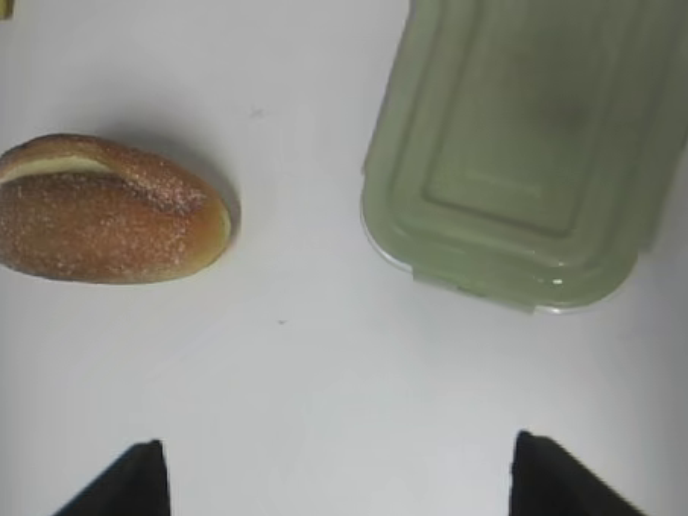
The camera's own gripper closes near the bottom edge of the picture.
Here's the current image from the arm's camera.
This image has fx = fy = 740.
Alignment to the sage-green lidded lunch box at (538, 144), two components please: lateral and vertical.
Go 7 centimeters to the right and 3 centimeters up.
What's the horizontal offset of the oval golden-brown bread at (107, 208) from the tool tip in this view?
Approximately 9 centimeters to the left.
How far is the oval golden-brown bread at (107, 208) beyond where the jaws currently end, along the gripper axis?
Roughly 20 centimeters.
